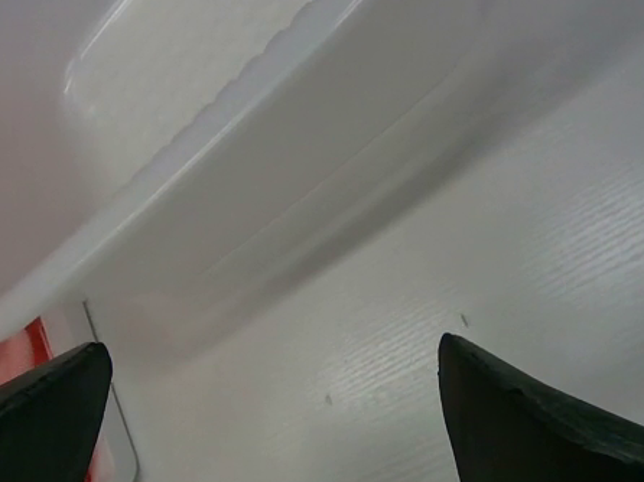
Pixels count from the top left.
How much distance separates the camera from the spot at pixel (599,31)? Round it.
~28 centimeters.

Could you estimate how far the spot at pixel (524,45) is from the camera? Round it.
~29 centimeters.

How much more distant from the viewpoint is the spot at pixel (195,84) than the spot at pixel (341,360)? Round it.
~6 centimeters.

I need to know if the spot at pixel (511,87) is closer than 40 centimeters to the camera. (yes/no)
Yes.

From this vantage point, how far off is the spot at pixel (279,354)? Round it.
~34 centimeters.

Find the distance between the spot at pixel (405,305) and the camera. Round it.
~30 centimeters.

